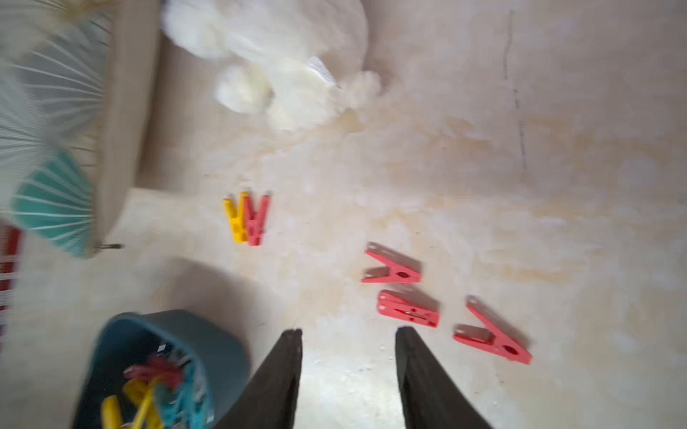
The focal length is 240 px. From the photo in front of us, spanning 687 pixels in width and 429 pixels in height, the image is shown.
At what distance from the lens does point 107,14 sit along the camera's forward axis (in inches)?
9.81

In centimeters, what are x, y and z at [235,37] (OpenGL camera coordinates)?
(-8.4, 12.5, -18.4)

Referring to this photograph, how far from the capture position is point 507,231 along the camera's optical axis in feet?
0.696

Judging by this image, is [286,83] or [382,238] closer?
[286,83]

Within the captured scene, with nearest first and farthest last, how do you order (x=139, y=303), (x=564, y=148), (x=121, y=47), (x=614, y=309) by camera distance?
(x=614, y=309)
(x=564, y=148)
(x=121, y=47)
(x=139, y=303)

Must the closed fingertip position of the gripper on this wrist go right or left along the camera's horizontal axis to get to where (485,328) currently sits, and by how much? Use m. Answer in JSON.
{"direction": "right", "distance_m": 0.116}

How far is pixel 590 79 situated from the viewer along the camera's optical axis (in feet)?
0.687

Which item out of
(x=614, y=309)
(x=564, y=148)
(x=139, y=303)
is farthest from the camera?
(x=139, y=303)

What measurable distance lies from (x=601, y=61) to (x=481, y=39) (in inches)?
3.95

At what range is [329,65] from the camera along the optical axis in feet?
0.617

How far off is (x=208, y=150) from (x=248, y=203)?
0.102m

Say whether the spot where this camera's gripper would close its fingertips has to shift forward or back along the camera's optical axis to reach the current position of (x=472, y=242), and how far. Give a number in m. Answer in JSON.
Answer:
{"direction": "forward", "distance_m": 0.124}

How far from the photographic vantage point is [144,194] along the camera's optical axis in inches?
13.60

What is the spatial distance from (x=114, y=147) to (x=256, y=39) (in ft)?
0.680

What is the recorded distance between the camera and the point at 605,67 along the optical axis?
0.207 metres

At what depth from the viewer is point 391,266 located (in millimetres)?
225

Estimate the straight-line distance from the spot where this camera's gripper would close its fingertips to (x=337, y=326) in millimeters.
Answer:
161

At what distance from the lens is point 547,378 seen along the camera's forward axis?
191mm

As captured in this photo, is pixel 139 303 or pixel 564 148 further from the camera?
pixel 139 303

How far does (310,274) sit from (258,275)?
0.214ft

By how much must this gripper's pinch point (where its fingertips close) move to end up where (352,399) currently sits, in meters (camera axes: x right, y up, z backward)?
(0.002, -0.119, -0.138)

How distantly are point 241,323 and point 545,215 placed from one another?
0.321 meters

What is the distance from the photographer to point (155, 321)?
23.8 centimetres

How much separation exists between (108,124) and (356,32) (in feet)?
0.875

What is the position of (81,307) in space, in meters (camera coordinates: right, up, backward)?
(-0.391, -0.133, -0.356)

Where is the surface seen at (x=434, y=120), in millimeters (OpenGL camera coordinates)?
(90, 86, -242)

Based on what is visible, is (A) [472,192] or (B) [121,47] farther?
(B) [121,47]
